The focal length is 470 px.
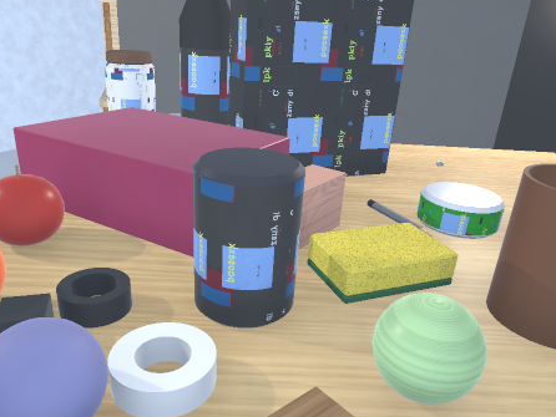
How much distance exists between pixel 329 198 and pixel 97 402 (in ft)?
0.976

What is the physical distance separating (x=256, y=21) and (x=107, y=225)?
274 mm

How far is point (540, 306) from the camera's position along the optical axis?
0.324 m

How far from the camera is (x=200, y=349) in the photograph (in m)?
0.272

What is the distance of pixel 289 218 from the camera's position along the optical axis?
0.995 ft

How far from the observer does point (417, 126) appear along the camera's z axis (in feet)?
3.593

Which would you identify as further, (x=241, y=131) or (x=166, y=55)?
(x=166, y=55)

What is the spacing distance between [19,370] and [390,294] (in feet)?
0.875

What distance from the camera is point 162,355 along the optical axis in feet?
0.937

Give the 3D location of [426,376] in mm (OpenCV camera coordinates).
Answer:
(76, 86, 241)

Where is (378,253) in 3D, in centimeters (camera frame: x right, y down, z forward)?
(8.0, 3.6, 38.0)

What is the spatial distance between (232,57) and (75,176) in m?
0.241

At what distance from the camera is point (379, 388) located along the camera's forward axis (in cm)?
27.9

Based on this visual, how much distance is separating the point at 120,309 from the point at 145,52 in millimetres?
487

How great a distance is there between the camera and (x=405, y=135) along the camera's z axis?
1102 millimetres

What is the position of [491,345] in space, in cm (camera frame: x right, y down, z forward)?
(14.7, 9.4, 32.6)

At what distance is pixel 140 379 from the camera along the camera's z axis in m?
0.247

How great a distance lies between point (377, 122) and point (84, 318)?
1.525 ft

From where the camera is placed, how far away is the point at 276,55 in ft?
1.822
